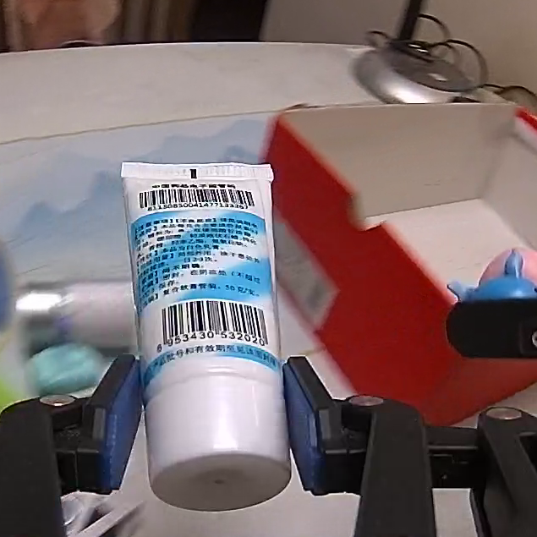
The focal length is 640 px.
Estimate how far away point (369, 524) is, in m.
0.07
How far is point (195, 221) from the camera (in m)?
0.17
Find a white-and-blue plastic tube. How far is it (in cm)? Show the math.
Position in the image: (200, 225)
Endpoints: (138, 338), (277, 329)
Apparent span = sqrt((277 - 138)**2 + (338 - 329)**2) = 139 px
Actual span ~ 3.4 cm
Distance = focal length * actual span / apparent span = 640 * 3.4 / 139 = 15.7 cm
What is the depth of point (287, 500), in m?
0.32
